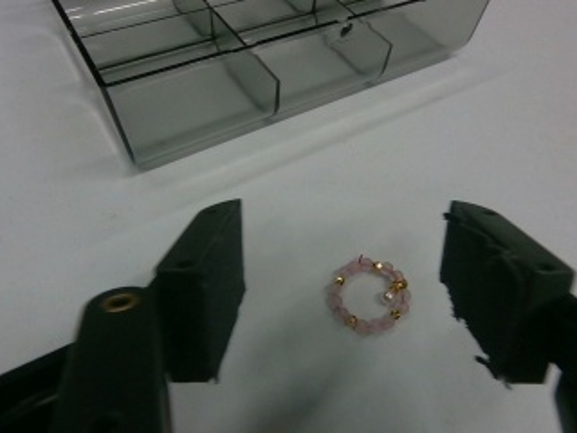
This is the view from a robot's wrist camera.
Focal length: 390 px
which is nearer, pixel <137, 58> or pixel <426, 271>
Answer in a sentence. In this photo, of pixel <137, 58> and pixel <426, 271>, the one closer to the camera is pixel <426, 271>.
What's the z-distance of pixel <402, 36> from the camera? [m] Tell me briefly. The distance from the camera to pixel <402, 36> is 0.175 m.
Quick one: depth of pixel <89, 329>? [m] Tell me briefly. The depth at pixel <89, 329> is 0.062 m.
